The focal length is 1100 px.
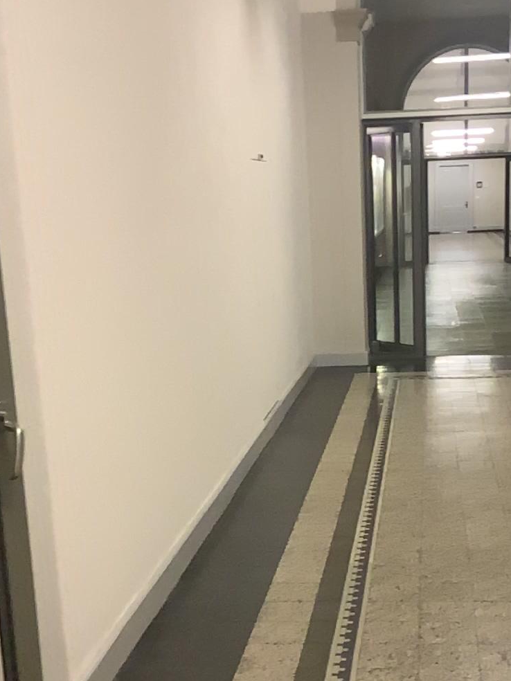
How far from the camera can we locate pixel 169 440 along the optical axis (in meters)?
4.63

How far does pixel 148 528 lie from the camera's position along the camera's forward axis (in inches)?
169

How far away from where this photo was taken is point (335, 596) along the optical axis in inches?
163

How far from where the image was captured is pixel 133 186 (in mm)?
4233

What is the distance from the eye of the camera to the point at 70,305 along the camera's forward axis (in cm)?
345
